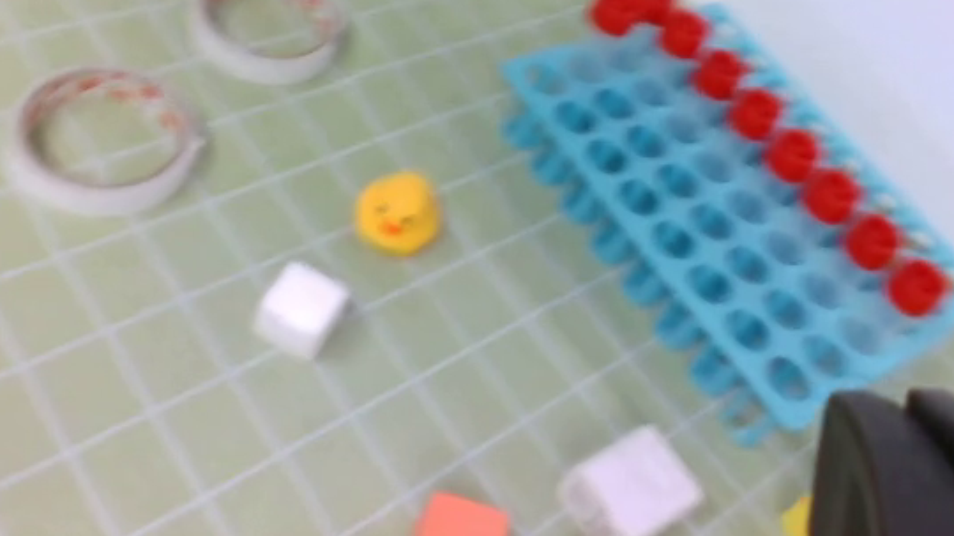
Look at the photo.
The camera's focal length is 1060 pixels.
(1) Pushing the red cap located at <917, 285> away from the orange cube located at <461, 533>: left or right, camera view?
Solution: right
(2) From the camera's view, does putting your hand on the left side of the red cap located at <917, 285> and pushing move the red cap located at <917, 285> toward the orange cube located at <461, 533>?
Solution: no
